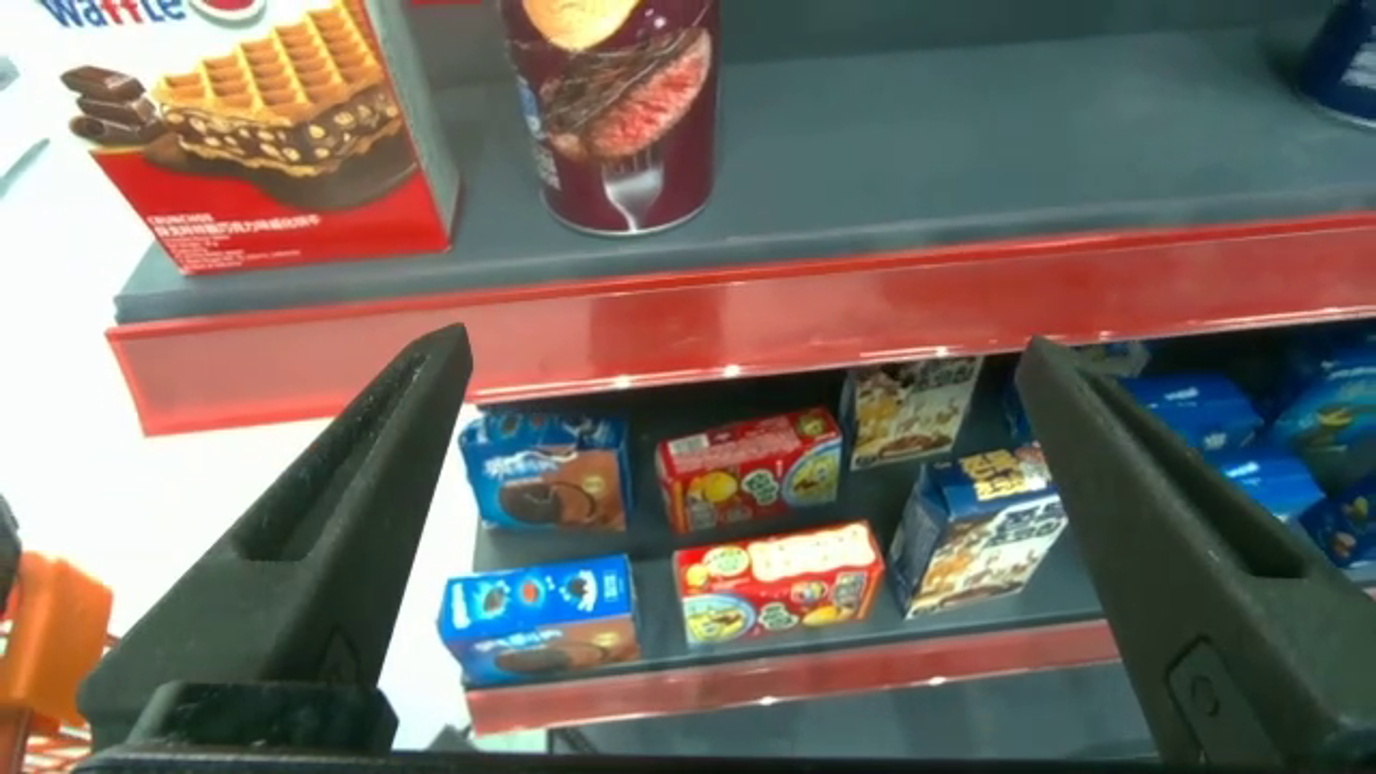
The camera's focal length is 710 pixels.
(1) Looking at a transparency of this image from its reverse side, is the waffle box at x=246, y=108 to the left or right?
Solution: right
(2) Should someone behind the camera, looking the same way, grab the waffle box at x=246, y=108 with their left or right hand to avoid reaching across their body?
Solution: left
